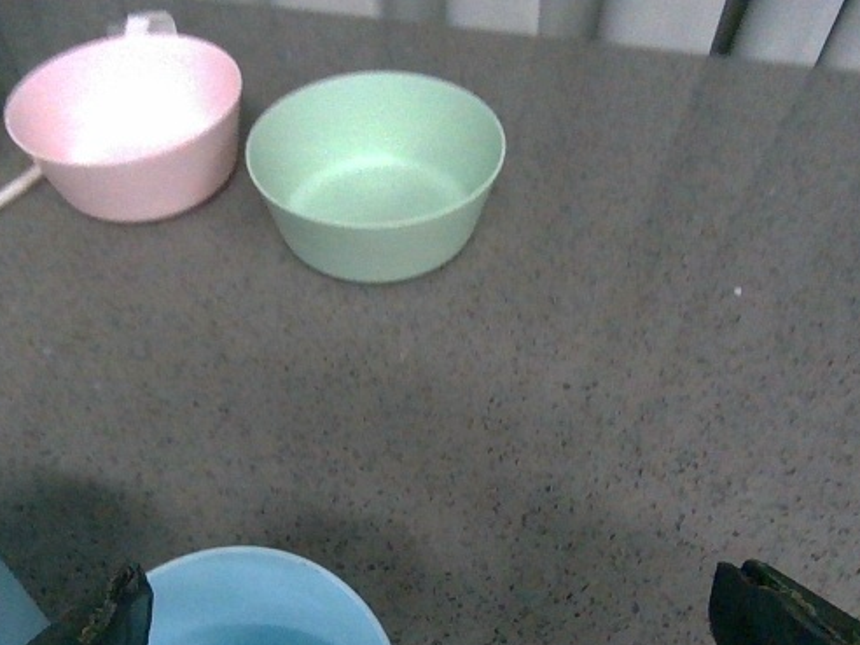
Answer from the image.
Is 200mm more than the distance from the fingertips to the green bowl at (373, 166)? Return a boolean.
Answer: false
How far is the fingertip position from the pink bowl at (128, 119)? Answer in a sentence.
Answer: The pink bowl at (128, 119) sits 371mm from the gripper's fingertips.
